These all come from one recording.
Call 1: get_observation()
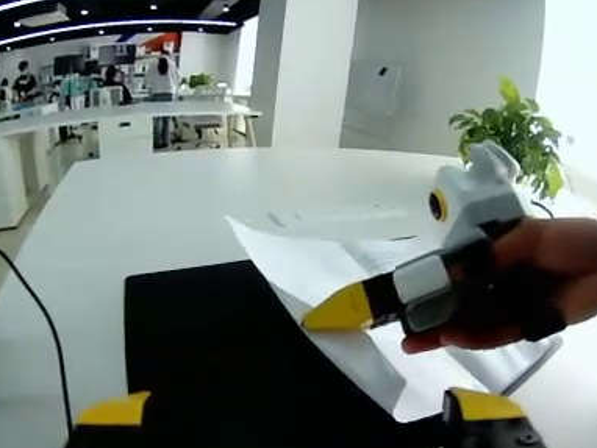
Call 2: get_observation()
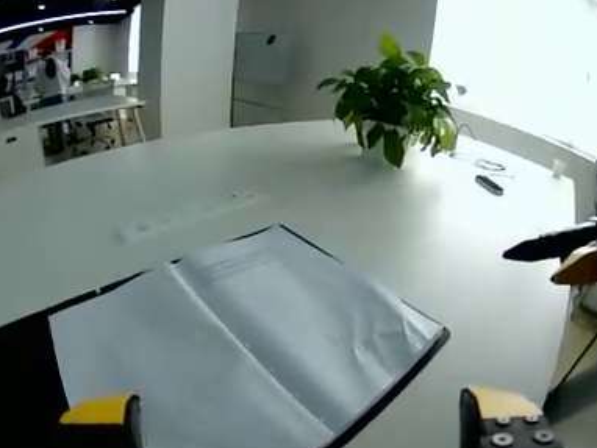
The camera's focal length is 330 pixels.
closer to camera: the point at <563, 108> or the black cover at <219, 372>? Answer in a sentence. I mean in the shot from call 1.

It's the black cover at <219, 372>.

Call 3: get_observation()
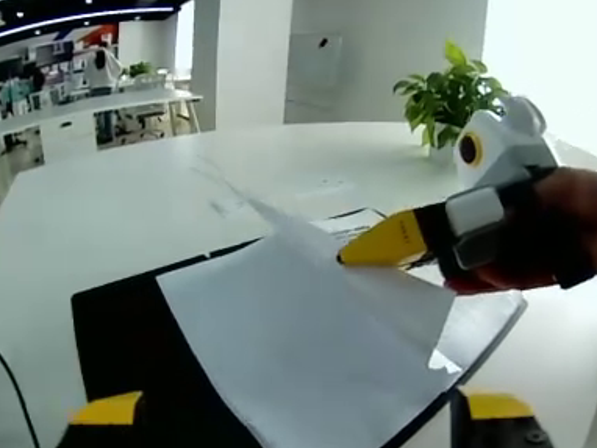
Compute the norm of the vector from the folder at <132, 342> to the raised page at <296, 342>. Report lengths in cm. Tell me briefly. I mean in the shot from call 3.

About 16 cm apart.

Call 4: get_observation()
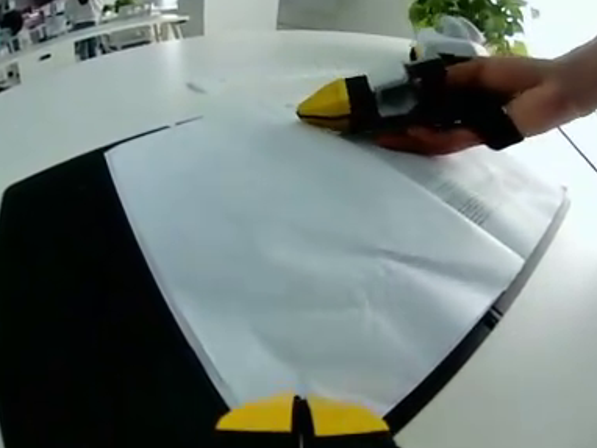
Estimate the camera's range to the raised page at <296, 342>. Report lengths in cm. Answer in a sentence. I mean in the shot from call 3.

The depth is 29 cm.

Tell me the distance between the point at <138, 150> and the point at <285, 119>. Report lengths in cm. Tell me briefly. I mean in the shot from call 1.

Roughly 135 cm.

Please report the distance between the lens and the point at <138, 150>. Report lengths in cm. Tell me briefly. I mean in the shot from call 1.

Roughly 213 cm.

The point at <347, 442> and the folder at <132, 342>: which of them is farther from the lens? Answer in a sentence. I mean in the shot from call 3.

The farther one is the folder at <132, 342>.

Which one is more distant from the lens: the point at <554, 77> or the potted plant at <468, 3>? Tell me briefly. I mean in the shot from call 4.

The potted plant at <468, 3>, by depth.

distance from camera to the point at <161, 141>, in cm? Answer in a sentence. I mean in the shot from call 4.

That's 28 cm.

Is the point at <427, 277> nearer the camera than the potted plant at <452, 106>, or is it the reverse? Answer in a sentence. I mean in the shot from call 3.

The closer one is the point at <427, 277>.

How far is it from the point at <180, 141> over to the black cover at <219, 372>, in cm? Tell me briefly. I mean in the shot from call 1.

About 446 cm, straight-line.

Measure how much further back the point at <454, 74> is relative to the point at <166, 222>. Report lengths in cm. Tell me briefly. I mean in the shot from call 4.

4 cm.

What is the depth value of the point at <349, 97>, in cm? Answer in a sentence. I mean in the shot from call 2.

I'd estimate 88 cm.

